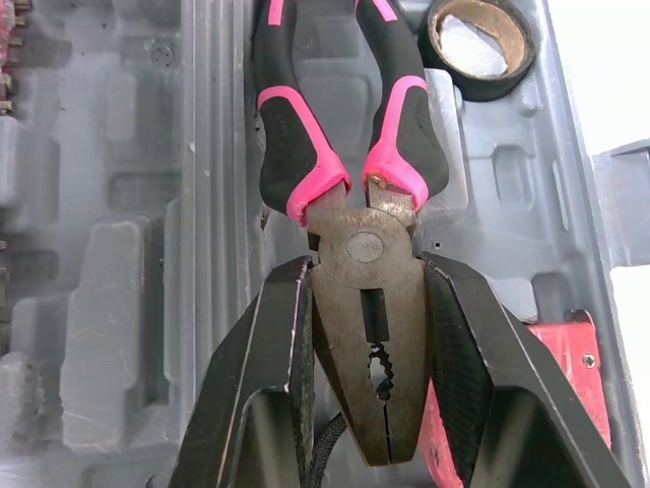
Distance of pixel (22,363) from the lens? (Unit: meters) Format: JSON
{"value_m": 0.107}

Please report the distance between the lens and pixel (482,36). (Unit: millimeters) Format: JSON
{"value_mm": 145}

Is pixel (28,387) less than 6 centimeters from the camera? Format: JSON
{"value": false}

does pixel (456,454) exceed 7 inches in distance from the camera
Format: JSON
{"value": false}

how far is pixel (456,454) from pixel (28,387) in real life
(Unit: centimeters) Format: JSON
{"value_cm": 10.8}

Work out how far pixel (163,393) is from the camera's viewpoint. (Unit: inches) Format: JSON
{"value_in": 4.4}

